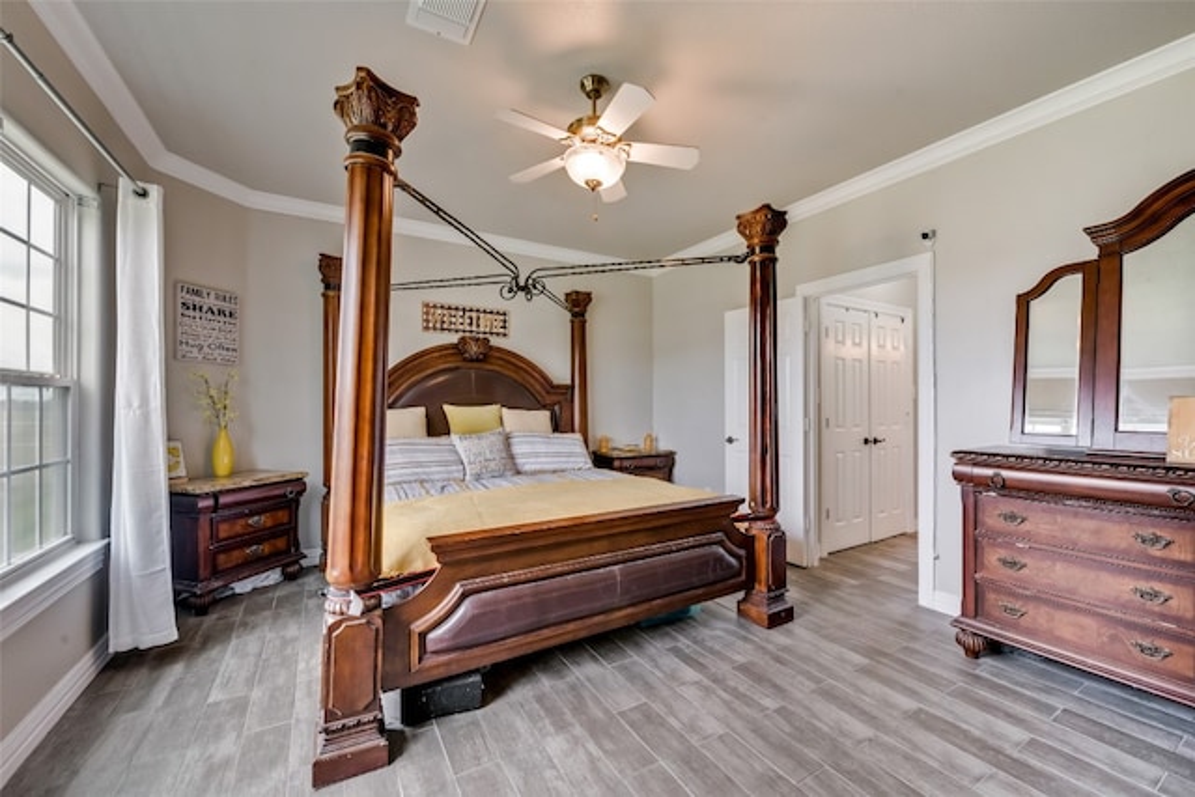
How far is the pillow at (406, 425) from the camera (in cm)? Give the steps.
Edges: (385, 422), (427, 422)
Physical span ≈ 31.5 cm
Apparent span = 427 - 385 = 42 px
Focal length ≈ 520 px
Depth = focal length * physical span / apparent span = 520 * 31.5 / 42 = 390.0 cm
